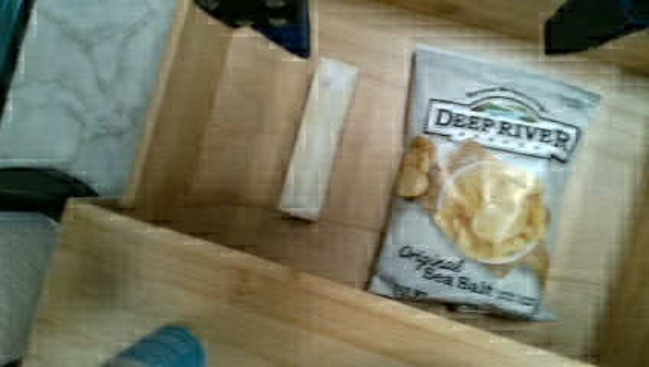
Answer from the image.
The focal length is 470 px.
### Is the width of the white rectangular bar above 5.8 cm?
No

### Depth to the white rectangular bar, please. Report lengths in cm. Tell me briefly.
34.4 cm or so.

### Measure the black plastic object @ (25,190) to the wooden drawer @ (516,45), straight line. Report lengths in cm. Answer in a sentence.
I'd say 39.2 cm.

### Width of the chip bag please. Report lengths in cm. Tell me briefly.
About 11.1 cm across.

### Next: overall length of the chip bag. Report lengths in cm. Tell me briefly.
Estimated 17.4 cm.

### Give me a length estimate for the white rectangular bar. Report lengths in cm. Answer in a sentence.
That's around 11.6 cm.

